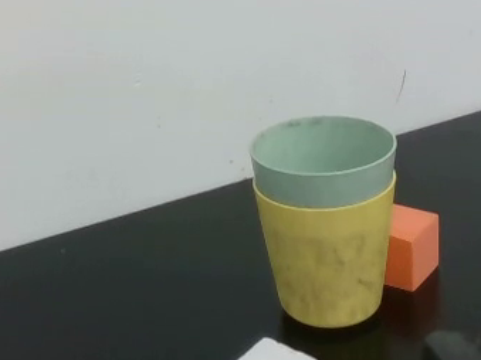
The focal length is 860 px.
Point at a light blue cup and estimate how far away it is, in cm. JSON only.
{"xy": [317, 162], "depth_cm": 51.6}
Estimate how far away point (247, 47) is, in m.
0.672
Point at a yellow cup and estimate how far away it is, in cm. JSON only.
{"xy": [327, 251], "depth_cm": 46.5}
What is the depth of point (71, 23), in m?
0.609
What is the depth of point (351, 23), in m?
0.701
